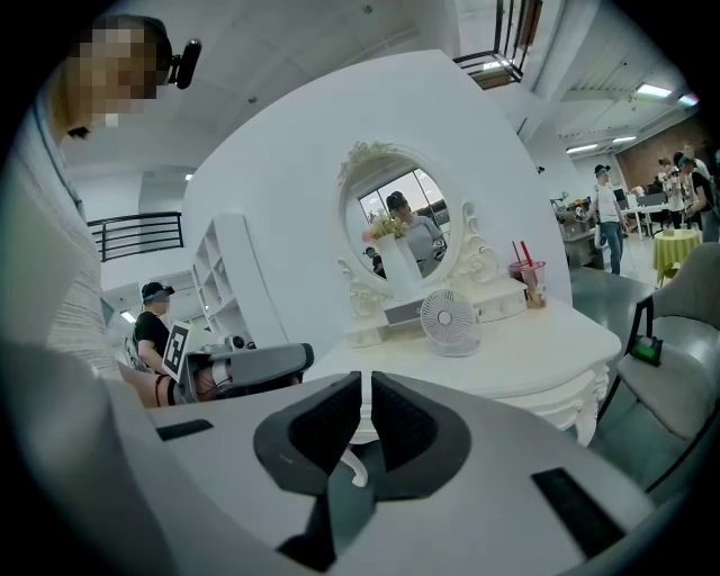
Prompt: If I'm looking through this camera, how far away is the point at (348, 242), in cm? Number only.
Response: 79.7

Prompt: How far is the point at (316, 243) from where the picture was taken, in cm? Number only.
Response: 90.5

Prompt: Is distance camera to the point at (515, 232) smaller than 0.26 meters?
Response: No

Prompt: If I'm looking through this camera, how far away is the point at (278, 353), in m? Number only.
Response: 0.143

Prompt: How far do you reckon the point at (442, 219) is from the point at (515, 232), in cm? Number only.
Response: 29.2

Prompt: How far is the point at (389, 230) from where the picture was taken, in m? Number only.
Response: 0.573

